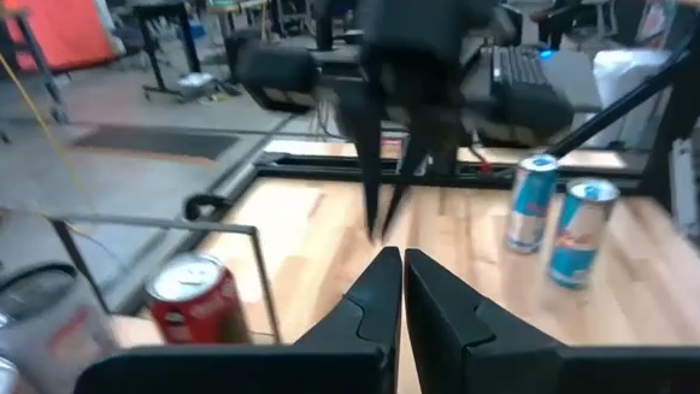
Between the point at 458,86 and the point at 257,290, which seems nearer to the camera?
the point at 458,86

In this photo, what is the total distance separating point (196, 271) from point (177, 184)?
8.329 feet

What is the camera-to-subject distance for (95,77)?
522.1cm

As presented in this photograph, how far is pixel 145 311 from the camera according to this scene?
0.503m

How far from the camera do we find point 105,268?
74.23 inches

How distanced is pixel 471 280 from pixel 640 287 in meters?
0.210

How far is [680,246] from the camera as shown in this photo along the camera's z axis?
21.08 inches

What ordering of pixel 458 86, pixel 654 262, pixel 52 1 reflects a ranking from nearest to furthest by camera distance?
1. pixel 458 86
2. pixel 654 262
3. pixel 52 1

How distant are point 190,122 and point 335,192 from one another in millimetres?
3352

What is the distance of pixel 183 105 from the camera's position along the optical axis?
4.133 metres

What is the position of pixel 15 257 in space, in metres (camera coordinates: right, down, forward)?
(-1.730, 0.311, 2.069)

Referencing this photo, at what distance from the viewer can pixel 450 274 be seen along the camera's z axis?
0.086 metres

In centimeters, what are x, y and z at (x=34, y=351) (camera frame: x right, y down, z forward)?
(-18.8, 9.2, 23.9)

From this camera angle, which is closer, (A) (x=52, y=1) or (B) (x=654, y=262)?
(B) (x=654, y=262)

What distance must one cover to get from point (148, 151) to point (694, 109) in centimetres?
333.7

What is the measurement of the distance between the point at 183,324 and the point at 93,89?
552.2 centimetres

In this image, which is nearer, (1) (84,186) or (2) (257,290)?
(2) (257,290)

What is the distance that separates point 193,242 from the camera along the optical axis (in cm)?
60.5

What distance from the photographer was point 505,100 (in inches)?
8.27

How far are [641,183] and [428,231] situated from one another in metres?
0.394

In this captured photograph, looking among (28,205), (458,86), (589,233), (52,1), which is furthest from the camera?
(52,1)

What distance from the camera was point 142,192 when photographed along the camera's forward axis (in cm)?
256.6

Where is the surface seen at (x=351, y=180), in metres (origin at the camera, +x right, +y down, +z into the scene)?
(0.003, -0.033, 0.764)
